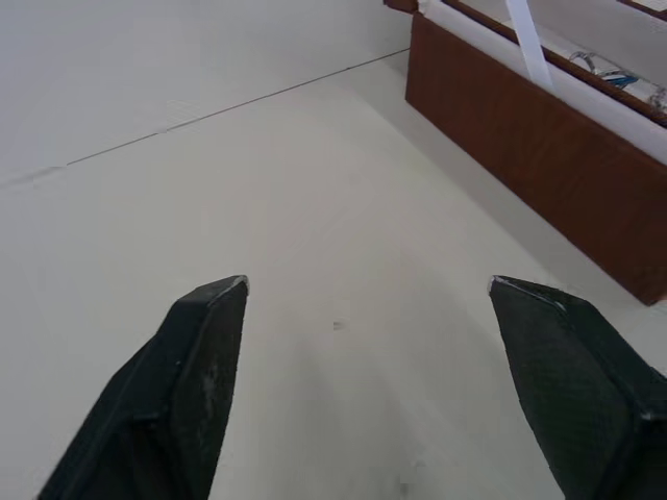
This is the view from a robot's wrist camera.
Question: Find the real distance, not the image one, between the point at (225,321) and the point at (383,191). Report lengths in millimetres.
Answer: 136

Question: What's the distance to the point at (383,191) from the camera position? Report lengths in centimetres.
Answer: 20.3

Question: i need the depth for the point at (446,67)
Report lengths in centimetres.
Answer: 20.6

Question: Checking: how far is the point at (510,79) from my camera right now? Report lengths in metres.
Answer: 0.173

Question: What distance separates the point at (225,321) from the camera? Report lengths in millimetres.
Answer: 83

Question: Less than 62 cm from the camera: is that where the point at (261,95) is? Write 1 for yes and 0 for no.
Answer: 1

